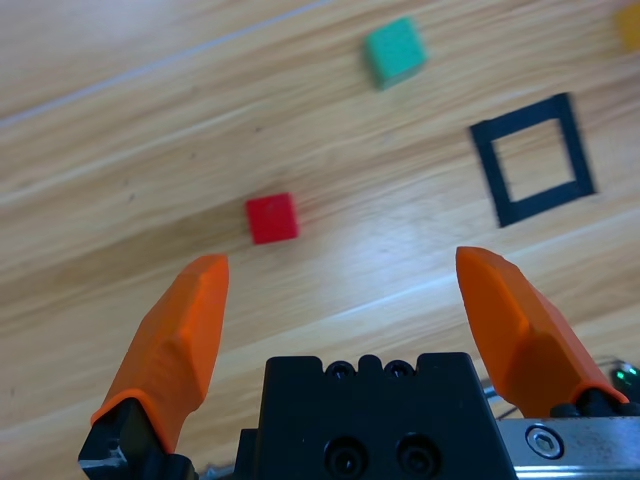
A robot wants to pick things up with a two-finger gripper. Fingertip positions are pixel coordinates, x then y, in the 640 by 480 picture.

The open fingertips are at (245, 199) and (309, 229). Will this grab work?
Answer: Yes

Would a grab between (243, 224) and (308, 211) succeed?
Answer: Yes

